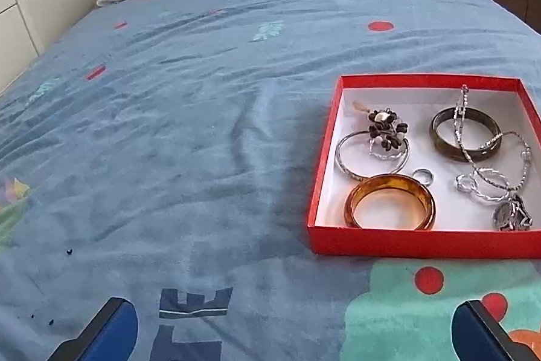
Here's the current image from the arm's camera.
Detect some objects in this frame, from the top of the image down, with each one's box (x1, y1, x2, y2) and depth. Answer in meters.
1. silver bracelet: [453, 85, 533, 230]; 0.251 m
2. dark brown bangle: [429, 107, 502, 162]; 0.328 m
3. silver ring: [455, 167, 516, 204]; 0.302 m
4. amber bangle: [344, 174, 435, 230]; 0.305 m

